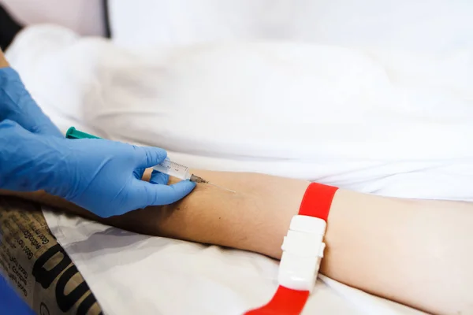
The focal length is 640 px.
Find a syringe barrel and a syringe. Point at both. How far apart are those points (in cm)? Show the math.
Syringe barrel: pixel (173, 169), depth ~ 55.9 cm
Syringe: pixel (160, 168), depth ~ 56.2 cm
Offset across the image ~ 1.2 cm
Depth offset = 56.2 - 55.9 = 0.3 cm
Straight-line distance = sqrt(offset across the image**2 + depth offset**2) = sqrt(1.2**2 + 0.3**2) = 1.2 cm
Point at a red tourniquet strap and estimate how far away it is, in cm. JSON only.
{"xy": [317, 201], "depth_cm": 52.8}
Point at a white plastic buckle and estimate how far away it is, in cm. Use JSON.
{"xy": [302, 253], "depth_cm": 50.2}
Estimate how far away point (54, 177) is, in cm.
48.7
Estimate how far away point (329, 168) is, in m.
0.58
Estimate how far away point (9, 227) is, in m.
0.58
